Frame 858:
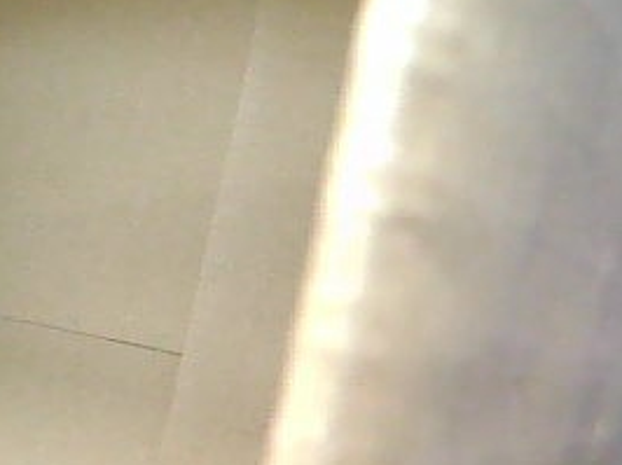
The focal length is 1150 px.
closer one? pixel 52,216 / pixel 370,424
Pixel 370,424 is closer to the camera.

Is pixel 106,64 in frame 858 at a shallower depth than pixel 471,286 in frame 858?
No.

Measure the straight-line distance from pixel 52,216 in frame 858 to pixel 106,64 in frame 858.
Close to 4.9 cm.

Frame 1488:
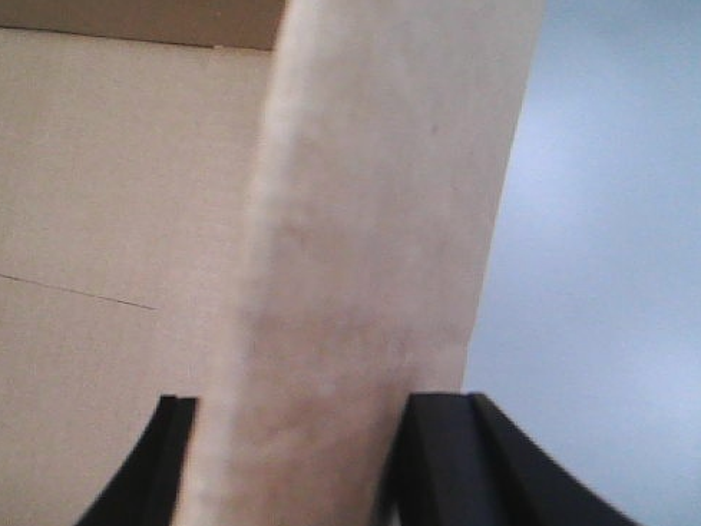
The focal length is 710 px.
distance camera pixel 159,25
Estimated at 32.3 cm.

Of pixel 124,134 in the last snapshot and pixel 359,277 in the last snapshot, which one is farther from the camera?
My answer is pixel 124,134 in the last snapshot.

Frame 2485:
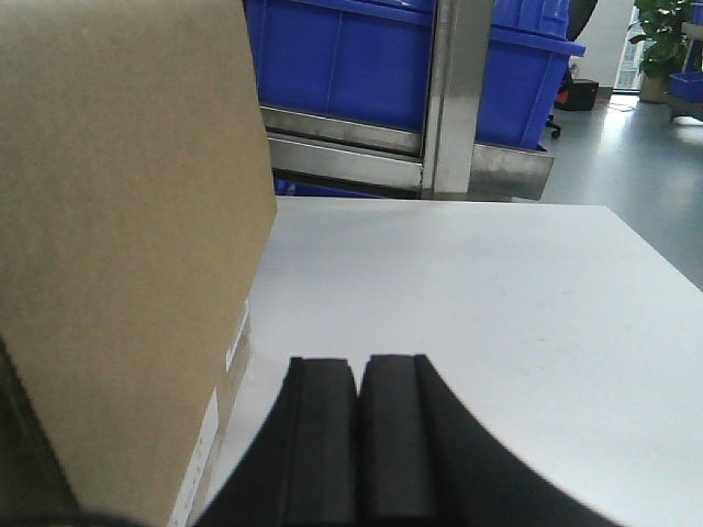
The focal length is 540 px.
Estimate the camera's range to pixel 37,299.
Roughly 13.2 cm from the viewpoint.

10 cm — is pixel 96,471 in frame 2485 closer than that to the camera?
No.

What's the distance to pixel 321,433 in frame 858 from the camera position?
Somewhere near 7.1 cm.

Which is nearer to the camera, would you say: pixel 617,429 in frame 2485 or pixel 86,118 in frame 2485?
The closer one is pixel 86,118 in frame 2485.

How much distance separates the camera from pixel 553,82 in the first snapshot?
The depth is 8.7 cm.

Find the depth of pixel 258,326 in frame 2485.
It's 46.9 cm away.

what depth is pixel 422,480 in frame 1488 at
Looks like 9.6 cm.

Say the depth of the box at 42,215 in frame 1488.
36.2 cm, roughly.

